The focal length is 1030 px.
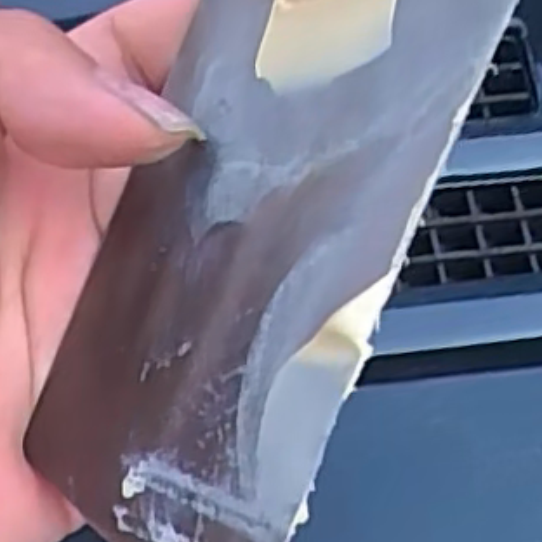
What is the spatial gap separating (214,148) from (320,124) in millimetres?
24

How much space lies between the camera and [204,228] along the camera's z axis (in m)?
0.165

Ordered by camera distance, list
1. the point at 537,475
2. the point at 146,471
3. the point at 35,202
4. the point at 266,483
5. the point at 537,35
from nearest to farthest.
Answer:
1. the point at 266,483
2. the point at 146,471
3. the point at 35,202
4. the point at 537,475
5. the point at 537,35

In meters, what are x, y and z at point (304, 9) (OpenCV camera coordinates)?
(0.005, -0.040, 0.159)

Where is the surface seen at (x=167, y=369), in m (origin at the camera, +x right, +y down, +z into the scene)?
(-0.016, 0.015, 0.161)

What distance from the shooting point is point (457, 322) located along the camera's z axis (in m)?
0.241

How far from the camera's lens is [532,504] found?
0.697 ft

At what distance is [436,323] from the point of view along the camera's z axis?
9.47 inches

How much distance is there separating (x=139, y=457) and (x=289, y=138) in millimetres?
54

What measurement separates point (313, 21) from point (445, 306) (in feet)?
0.340

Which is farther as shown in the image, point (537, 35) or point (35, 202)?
point (537, 35)

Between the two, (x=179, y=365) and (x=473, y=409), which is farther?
(x=473, y=409)

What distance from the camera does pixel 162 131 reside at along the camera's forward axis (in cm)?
16.2

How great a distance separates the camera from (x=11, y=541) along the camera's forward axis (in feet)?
0.583

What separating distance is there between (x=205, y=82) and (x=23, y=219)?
4.2 cm

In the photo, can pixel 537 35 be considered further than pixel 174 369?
Yes

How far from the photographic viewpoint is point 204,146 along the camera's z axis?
0.566 ft

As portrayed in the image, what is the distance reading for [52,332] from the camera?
0.188 m

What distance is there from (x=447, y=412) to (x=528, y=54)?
111mm

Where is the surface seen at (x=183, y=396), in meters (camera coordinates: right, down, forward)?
(-0.013, 0.019, 0.155)

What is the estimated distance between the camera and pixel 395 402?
8.90 inches

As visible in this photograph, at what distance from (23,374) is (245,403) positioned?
2.38 inches

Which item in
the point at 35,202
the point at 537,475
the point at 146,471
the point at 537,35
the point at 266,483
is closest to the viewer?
the point at 266,483
